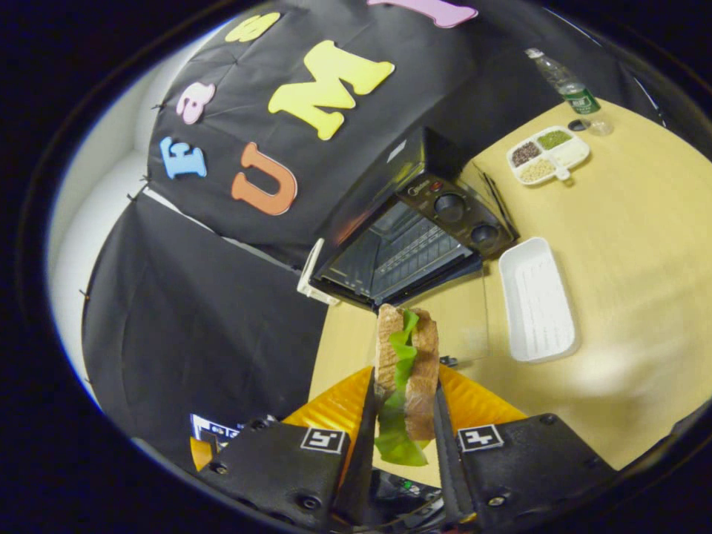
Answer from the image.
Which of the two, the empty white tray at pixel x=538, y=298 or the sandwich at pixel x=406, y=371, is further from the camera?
the empty white tray
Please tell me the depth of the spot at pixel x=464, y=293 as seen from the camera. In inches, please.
approx. 13.9 in
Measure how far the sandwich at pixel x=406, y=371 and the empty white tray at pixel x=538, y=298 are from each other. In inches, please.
approx. 9.3 in
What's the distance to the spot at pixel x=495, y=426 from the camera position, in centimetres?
approx. 5.5 cm
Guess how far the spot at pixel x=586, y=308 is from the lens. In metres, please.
approx. 0.164 m
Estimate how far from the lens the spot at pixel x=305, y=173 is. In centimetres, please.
approx. 78.1 cm
